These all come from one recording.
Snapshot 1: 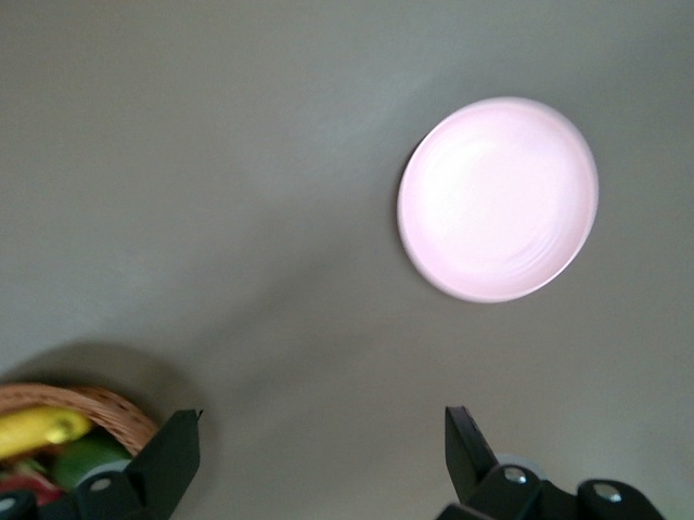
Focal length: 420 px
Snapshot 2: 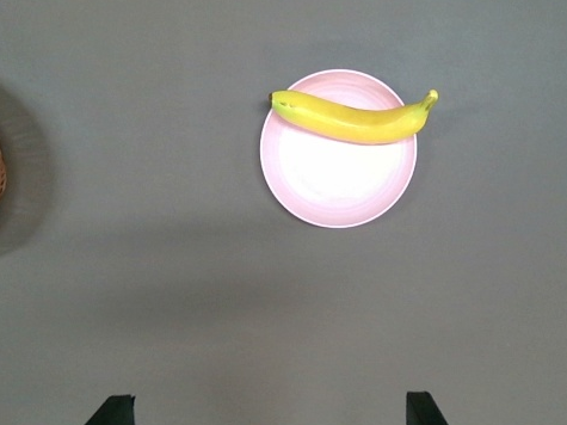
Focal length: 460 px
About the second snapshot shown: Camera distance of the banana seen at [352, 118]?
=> The estimated depth of the banana seen at [352, 118] from the camera is 55.8cm.
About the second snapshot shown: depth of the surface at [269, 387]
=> The surface at [269, 387] appears at a camera distance of 66.1cm.
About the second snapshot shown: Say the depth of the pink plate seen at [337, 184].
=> The pink plate seen at [337, 184] is at a depth of 60.7cm.
